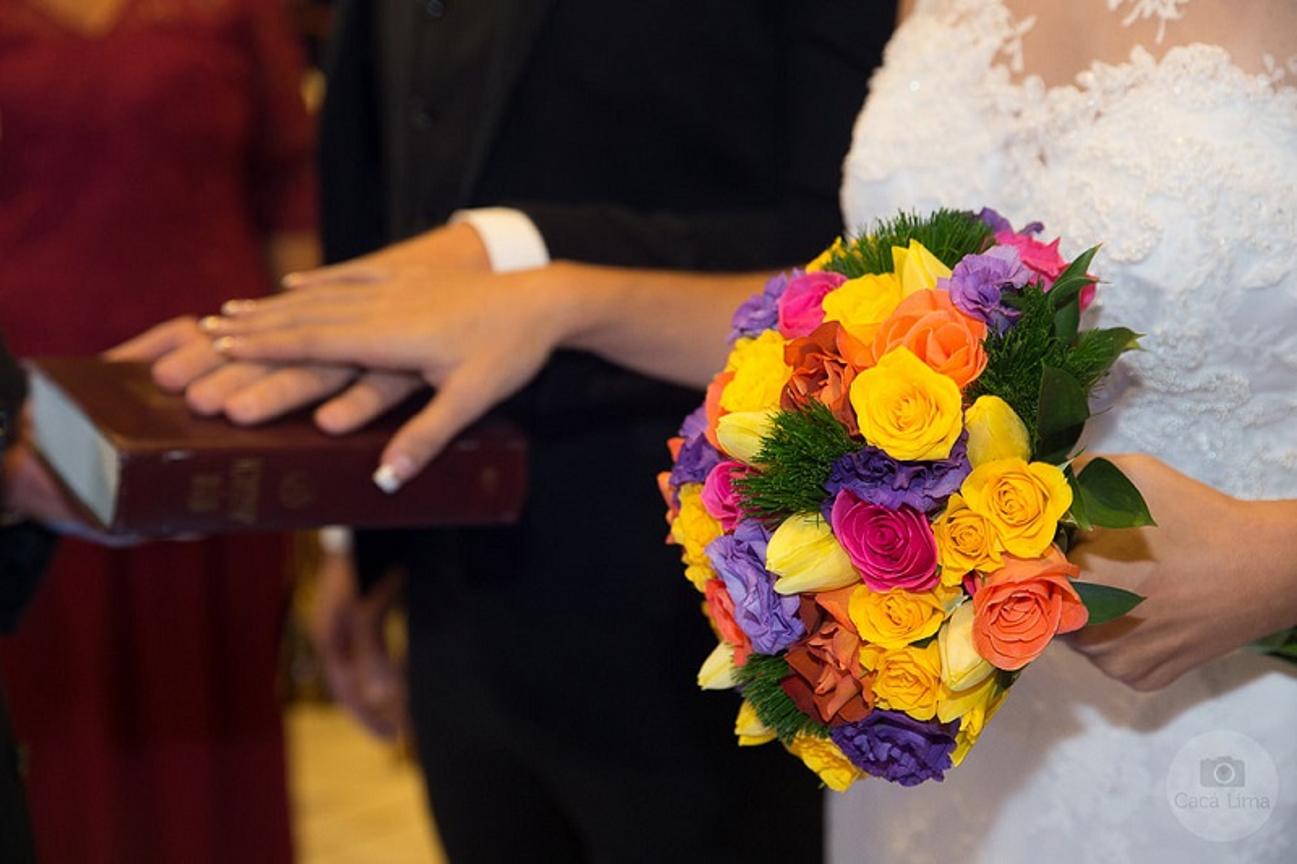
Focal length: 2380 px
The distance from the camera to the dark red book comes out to 1138 mm.
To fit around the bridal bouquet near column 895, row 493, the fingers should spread 233 mm.
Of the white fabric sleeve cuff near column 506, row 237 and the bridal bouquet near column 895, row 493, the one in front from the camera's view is the bridal bouquet.
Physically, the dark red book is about 236 mm in length.
